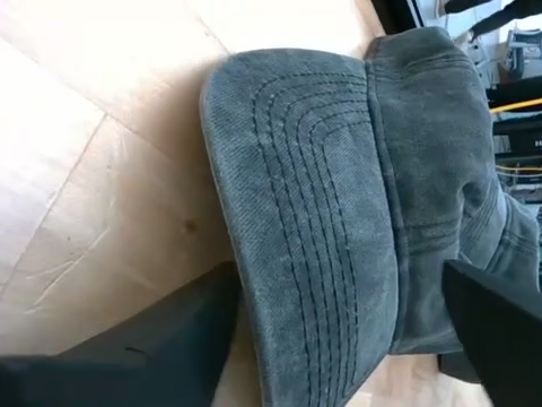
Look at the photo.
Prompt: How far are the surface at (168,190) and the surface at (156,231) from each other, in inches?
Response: They're about 0.5 in apart.

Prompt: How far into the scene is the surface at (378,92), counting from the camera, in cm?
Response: Approximately 14.8 cm.

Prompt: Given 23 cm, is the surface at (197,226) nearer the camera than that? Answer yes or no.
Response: yes

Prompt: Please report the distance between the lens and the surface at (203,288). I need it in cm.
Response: It's 8.6 cm away.

